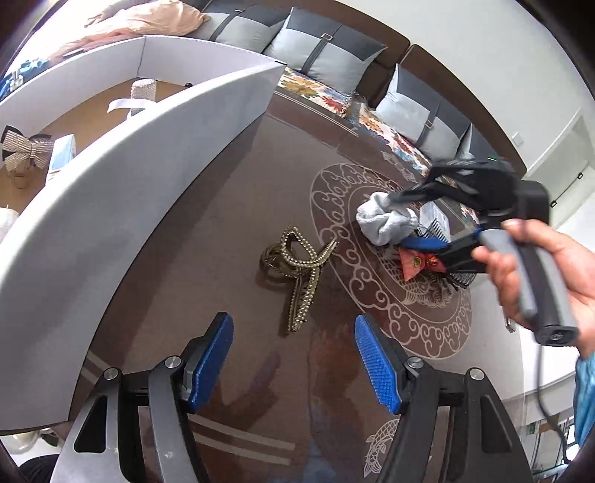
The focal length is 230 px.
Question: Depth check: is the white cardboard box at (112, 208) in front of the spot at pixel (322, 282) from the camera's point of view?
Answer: Yes

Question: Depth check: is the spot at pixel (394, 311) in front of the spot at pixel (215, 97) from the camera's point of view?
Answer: No

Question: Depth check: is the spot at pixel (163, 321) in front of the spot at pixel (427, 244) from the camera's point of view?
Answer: Yes

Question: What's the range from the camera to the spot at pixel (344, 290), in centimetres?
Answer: 22.0 centimetres

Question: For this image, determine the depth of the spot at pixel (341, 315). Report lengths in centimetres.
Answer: 20.4 centimetres

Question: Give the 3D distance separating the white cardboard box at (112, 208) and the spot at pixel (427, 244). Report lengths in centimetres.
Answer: 30.1 centimetres

